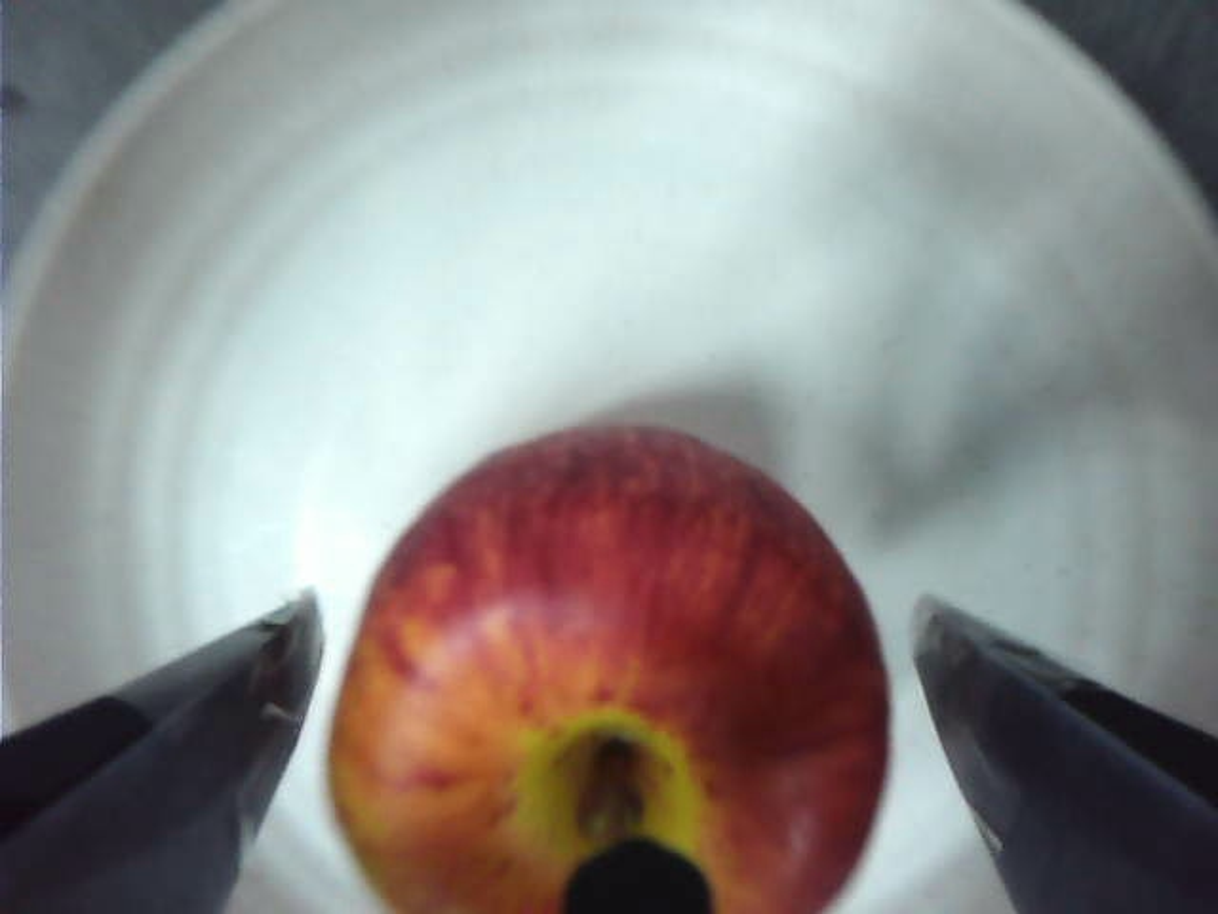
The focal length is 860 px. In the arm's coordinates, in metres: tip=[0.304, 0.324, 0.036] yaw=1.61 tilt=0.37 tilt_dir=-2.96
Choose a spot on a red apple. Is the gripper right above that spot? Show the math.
Red apple: at (613, 667)
Going straight down, the gripper lands at: (623, 620)
Gap right in the picture ≈ 0.001 m
Gap up in the picture ≈ 0.004 m
Picture right, in the arm's axes = (cos(yaw), sin(yaw)) = (cos(1.61), sin(1.61)) = (-0.039, 0.999)
Picture up, in the arm's axes = (-sin(yaw), cos(yaw)) = (-0.999, -0.039)
Move = gap right * picture right + gap up * picture up = 0.001 * (-0.039, 0.999) + 0.004 * (-0.999, -0.039) = (-0.004, 0.001) m
Target = tip + move = (0.304, 0.324) + (-0.004, 0.001) = (0.300, 0.325) m
Distance to move = sqrt((-0.004)^2 + 0.001^2) = 0.004 m
Lined up (within 0.02 m)? 0.004 < 0.02, so yes
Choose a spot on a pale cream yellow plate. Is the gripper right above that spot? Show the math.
Pale cream yellow plate: at (286, 288)
Going straight down, the gripper lands at: (623, 620)
Gap right in the picture ≈ -0.059 m
Gap up in the picture ≈ 0.053 m
Picture right, in the arm's axes = (cos(yaw), sin(yaw)) = (cos(1.61), sin(1.61)) = (-0.039, 0.999)
Picture up, in the arm's axes = (-sin(yaw), cos(yaw)) = (-0.999, -0.039)
Move = gap right * picture right + gap up * picture up = -0.059 * (-0.039, 0.999) + 0.053 * (-0.999, -0.039) = (-0.051, -0.061) m
Target = tip + move = (0.304, 0.324) + (-0.051, -0.061) = (0.253, 0.263) m
Distance to move = sqrt((-0.051)^2 + (-0.061)^2) = 0.080 m
Lined up (within 0.02 m)? 0.080 >= 0.02, so no
